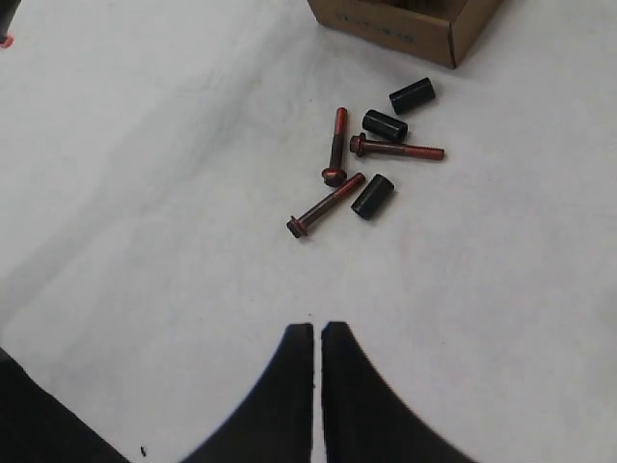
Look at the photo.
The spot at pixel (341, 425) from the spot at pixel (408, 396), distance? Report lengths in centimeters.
Around 26.6 cm, point to point.
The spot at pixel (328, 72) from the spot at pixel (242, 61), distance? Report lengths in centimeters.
Around 10.0 cm, point to point.
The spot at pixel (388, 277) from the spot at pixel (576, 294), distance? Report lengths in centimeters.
Around 12.2 cm, point to point.
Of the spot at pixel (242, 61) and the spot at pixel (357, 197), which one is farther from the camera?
The spot at pixel (242, 61) is farther.
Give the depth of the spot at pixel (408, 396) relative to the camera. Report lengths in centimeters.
Somewhere near 31.8 cm.
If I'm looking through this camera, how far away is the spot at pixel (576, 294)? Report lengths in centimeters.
30.5 cm.
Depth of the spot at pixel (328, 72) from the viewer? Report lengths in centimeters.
It's about 44.4 cm away.
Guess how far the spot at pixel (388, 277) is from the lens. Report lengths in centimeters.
The spot at pixel (388, 277) sits about 35.2 cm away.
